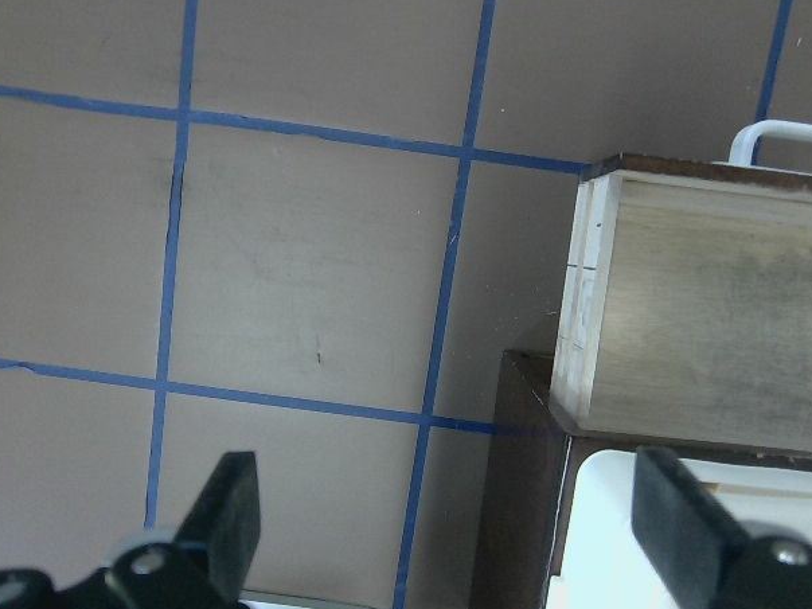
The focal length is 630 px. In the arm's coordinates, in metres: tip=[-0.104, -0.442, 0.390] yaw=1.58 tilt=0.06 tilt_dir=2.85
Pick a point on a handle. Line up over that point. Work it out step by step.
Handle: at (791, 131)
Where the gripper would land: (416, 283)
Gap right in the picture ≈ 0.222 m
Gap up in the picture ≈ 0.107 m
Picture right, in the arm's axes = (cos(yaw), sin(yaw)) = (cos(1.58), sin(1.58)) = (-0.009, 1.000)
Picture up, in the arm's axes = (-sin(yaw), cos(yaw)) = (-1.000, -0.009)
Move = gap right · picture right + gap up · picture up = 0.222 · (-0.009, 1.000) + 0.107 · (-1.000, -0.009) = (-0.109, 0.221) m
New position = tip + move = (-0.104, -0.442) + (-0.109, 0.221) = (-0.213, -0.221) m
Distance to move = √((-0.109)² + 0.221²) = 0.246 m
Lined up before moving (within 0.02 m)? 0.246 ≥ 0.02, so no
